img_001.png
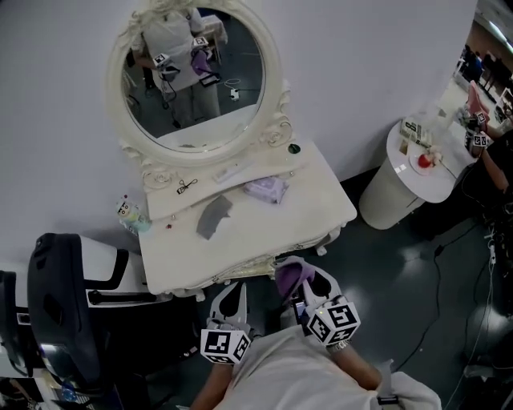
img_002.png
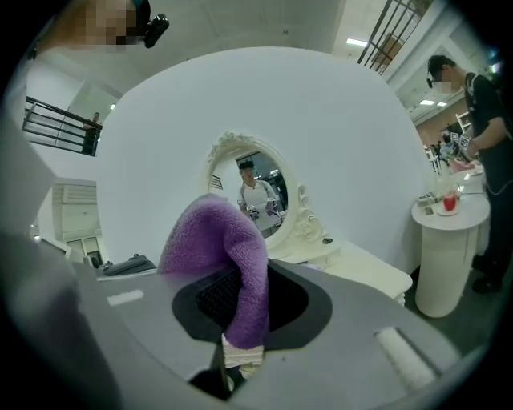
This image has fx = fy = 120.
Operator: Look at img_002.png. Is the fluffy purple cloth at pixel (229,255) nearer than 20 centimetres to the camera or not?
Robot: yes
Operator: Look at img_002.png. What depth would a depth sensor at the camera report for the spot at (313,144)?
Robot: 61.7 centimetres
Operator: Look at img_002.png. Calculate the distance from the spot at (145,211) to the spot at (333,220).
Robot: 127.8 centimetres
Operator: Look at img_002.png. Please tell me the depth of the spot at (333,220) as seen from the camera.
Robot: 59.6 centimetres
